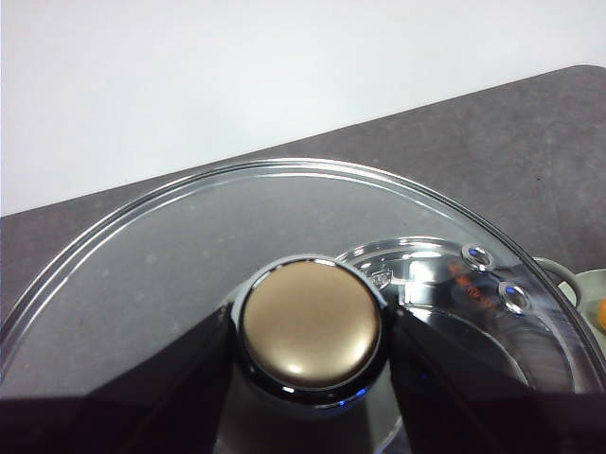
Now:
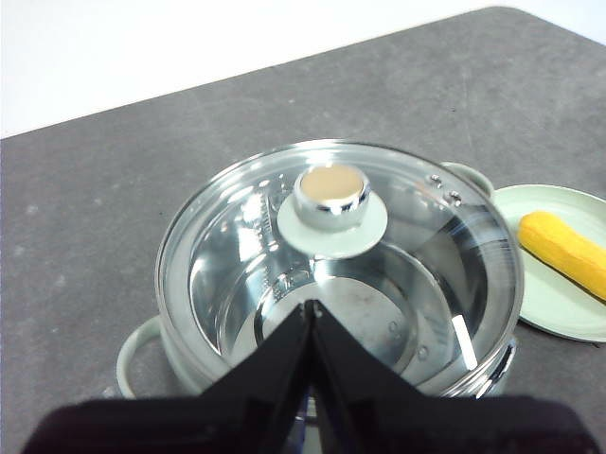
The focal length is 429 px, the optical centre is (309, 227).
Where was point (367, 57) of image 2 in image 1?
[450, 118]
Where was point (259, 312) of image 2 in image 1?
hidden
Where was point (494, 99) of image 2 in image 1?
[580, 169]
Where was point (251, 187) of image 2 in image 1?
hidden
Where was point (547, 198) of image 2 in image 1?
out of view
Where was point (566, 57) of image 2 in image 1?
out of view
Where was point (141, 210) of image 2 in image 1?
[241, 265]
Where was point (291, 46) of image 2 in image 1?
[376, 108]
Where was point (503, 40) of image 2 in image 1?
[590, 102]
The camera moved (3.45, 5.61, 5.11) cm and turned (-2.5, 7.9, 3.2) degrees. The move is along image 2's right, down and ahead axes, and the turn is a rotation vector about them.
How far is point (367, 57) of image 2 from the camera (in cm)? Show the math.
Match in image 1: (450, 118)
Lens distortion: small
With the camera's turn undone = (450, 118) rotated by (2.5, -7.9, -3.2) degrees = (382, 96)
Parallax in y = 96 − 57 = 39 px
Pixels from centre = 96 − 227 = -131 px
Depth = (focal length × move down − pixels from centre × move ahead) / parallax = (429 × 5.61 − (-131) × 5.11) / 39 = (2406.69 − (-669.41)) / 39 = 3076.1 / 39 = 78.9 cm
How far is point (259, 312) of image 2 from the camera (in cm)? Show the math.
Match in image 1: hidden, so can't triangulate
Depth by eye ≈ 36.3 cm
